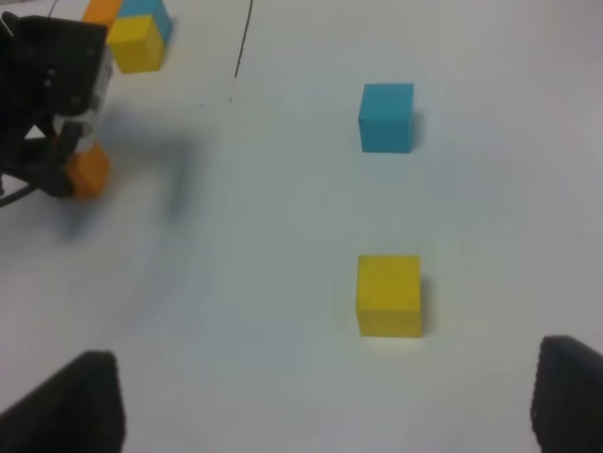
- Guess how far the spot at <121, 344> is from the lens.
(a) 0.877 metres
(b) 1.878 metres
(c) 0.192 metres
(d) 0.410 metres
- d
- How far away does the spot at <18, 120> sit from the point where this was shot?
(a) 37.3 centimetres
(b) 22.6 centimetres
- a
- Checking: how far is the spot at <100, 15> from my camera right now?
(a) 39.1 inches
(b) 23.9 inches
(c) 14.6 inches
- b
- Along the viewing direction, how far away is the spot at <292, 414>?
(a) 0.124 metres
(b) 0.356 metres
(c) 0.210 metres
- b
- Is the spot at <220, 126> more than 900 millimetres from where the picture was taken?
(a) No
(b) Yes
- a
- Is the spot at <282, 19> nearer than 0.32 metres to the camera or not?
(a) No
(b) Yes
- a
